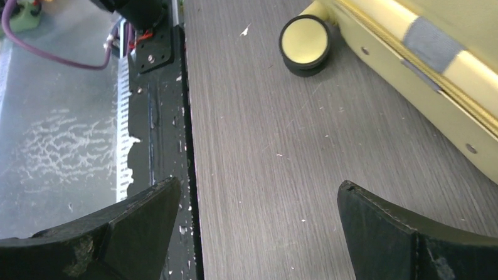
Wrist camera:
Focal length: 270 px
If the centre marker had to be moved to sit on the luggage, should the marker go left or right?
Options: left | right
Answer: right
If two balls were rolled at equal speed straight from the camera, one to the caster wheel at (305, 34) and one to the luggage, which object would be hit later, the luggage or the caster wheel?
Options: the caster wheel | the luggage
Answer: the caster wheel
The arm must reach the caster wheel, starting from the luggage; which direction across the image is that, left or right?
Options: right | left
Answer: left
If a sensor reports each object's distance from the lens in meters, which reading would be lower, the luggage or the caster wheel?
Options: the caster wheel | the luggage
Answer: the luggage
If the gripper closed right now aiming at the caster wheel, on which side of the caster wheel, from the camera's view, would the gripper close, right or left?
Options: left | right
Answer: left
